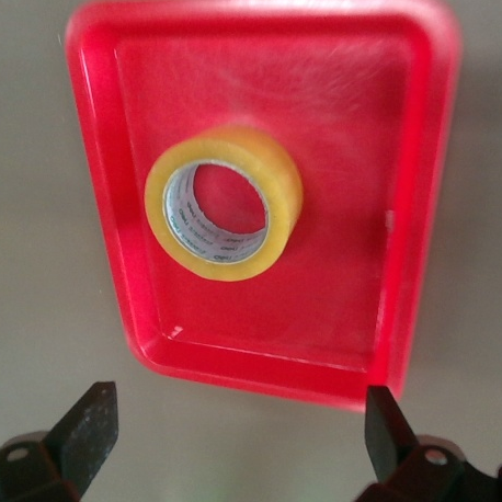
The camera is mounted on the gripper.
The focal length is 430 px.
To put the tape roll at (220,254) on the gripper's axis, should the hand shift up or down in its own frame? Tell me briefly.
It's up in the gripper's frame.
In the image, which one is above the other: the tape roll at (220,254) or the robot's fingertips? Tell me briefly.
In the image, the tape roll at (220,254) is above the robot's fingertips.
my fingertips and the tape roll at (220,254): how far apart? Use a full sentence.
From the fingertips, the distance to the tape roll at (220,254) comes to 18.2 cm.
